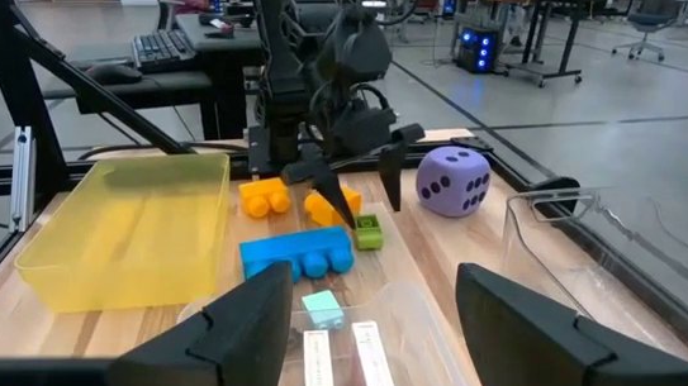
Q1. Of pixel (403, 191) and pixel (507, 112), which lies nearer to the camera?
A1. Pixel (403, 191)

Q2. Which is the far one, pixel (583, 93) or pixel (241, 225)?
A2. Pixel (583, 93)

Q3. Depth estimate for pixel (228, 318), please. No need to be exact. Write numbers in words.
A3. Seven centimetres

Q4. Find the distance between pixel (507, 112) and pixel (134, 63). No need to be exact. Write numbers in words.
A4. Three hundred forty-three centimetres

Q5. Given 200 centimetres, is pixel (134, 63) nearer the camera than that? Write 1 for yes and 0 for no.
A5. 1

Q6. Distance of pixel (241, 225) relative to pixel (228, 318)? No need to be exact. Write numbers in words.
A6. Fifty-one centimetres

